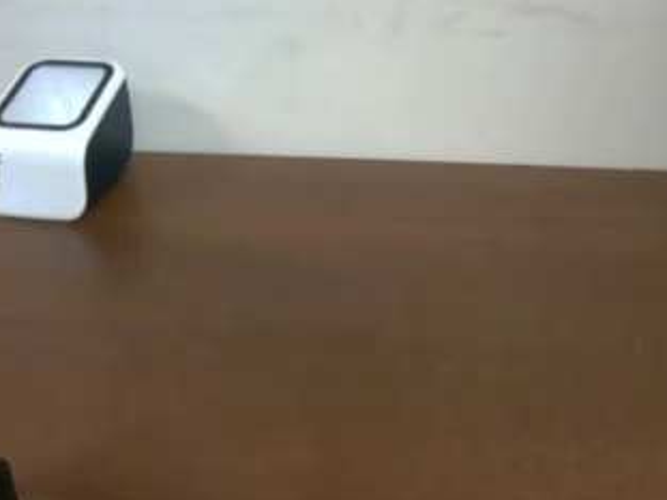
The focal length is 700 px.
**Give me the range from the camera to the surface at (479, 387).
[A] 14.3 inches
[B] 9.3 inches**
A

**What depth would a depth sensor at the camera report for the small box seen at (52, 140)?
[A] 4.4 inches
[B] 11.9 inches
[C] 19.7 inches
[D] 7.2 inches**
C

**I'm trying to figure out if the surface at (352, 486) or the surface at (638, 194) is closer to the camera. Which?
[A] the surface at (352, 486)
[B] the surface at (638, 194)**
A

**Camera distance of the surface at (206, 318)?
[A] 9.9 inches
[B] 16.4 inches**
B

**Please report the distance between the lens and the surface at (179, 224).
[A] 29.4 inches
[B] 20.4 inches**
B

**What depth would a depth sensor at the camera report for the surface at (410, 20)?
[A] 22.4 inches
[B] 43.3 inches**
A

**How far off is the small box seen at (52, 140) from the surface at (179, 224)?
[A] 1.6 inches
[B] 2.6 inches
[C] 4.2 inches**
C

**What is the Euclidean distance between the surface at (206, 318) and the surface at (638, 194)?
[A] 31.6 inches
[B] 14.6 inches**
B

